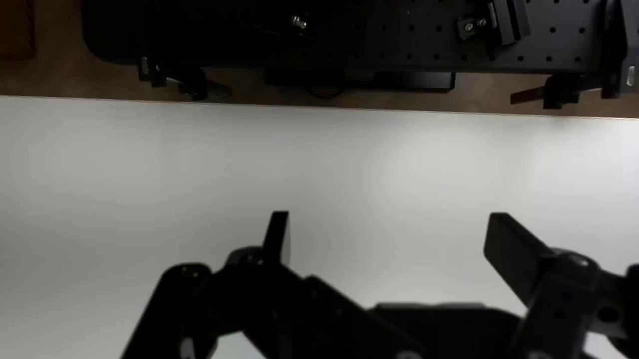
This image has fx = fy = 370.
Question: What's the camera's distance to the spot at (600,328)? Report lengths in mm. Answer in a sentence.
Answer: The depth of the spot at (600,328) is 113 mm.

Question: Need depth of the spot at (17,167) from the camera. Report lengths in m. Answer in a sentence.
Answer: The spot at (17,167) sits 0.543 m from the camera.

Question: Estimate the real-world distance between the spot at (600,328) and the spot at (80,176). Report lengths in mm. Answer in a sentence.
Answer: As the crow flies, the spot at (600,328) to the spot at (80,176) is 612 mm.

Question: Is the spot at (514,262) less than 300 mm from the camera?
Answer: Yes.

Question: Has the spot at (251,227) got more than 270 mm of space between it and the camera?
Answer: Yes.

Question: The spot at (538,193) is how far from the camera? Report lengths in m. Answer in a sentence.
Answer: In this image, the depth of the spot at (538,193) is roughly 0.500 m.

